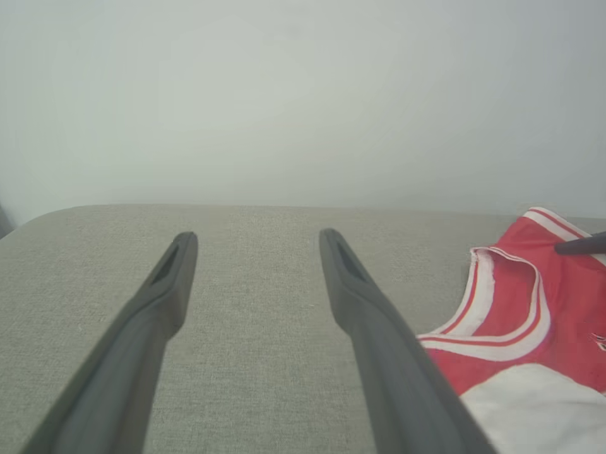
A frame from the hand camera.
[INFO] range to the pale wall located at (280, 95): 57.3cm
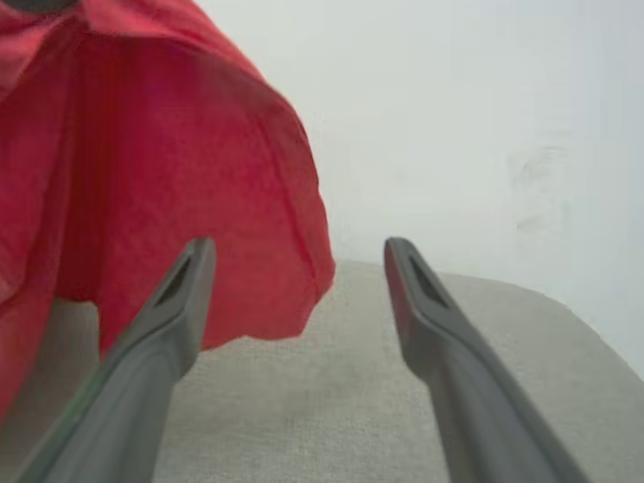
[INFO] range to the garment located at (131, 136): 16.4cm
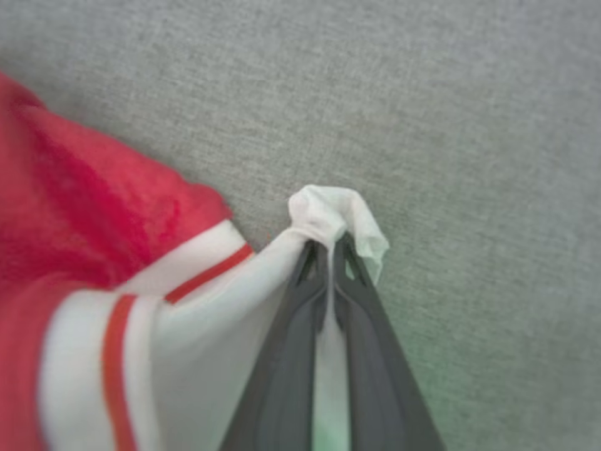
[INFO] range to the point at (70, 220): 9.2cm
